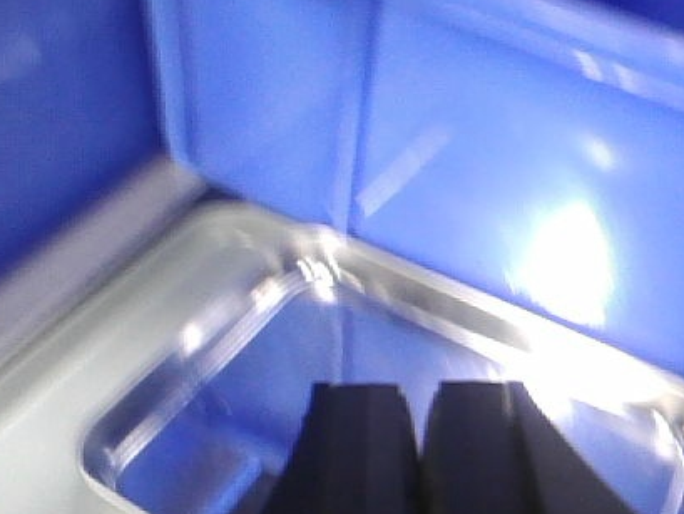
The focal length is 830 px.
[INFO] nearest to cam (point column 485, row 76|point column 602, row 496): point column 602, row 496
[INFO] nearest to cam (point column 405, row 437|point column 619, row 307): point column 405, row 437
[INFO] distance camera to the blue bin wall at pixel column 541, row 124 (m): 0.320
